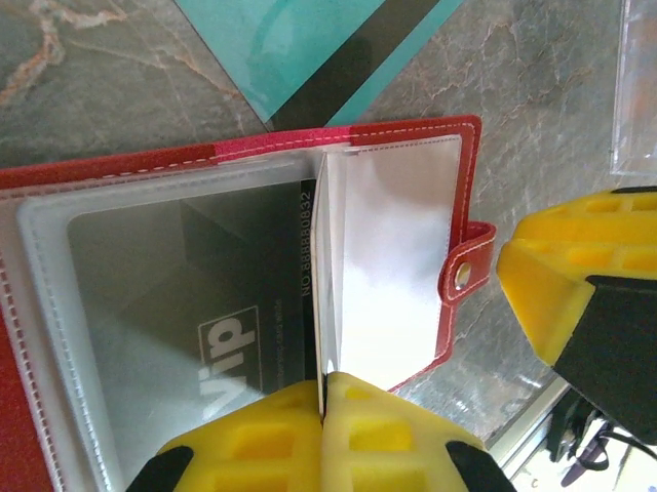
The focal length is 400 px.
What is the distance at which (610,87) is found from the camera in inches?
8.92

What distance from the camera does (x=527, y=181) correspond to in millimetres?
194

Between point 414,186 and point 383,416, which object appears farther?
point 414,186

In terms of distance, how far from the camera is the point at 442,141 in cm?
13.2

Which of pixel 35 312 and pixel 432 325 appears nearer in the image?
pixel 35 312

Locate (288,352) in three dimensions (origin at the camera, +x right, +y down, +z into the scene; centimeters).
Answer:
(-1.0, 2.9, 11.3)

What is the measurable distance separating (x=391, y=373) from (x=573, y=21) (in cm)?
17.4

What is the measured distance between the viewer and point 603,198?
14.7 cm

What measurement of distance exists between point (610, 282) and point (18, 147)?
0.136 metres

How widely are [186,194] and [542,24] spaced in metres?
0.164

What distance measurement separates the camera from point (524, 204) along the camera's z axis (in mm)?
199

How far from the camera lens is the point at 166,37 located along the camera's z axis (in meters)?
0.079

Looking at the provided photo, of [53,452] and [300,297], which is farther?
[300,297]

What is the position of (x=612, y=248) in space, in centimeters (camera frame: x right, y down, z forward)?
(8.6, 0.0, 11.9)

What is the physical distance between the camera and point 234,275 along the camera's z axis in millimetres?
97

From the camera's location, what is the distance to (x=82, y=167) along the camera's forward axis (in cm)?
7.3

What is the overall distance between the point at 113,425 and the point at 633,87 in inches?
12.39

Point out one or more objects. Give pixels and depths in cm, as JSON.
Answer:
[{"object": "dark VIP card", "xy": [231, 308], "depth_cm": 9.8}, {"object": "table", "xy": [534, 92], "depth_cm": 17.4}, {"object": "opened red card holder", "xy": [133, 166], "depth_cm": 7.8}, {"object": "teal credit card", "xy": [308, 51], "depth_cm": 9.9}]
